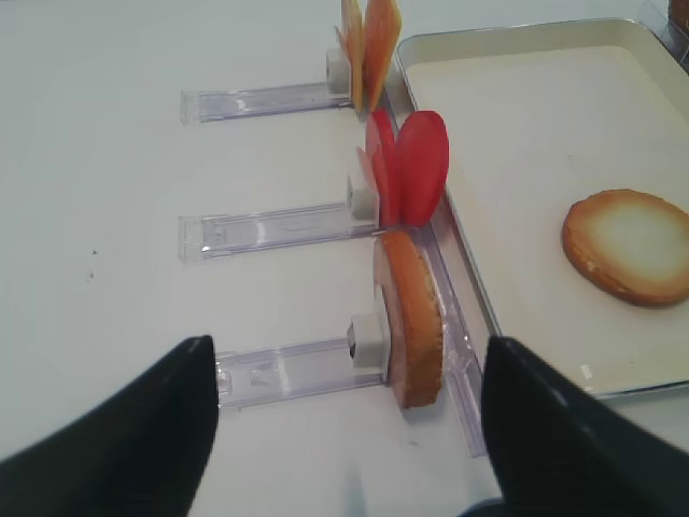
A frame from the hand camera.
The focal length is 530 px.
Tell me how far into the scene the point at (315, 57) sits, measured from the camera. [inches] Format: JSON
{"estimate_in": 21.7}
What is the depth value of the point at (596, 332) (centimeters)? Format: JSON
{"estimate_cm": 34.3}
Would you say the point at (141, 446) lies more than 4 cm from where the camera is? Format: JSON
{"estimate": true}
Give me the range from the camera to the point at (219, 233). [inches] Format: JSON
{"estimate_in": 16.3}
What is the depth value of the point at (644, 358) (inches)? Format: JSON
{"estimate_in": 12.9}
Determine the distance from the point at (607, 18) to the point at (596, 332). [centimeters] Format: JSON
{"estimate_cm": 33.2}
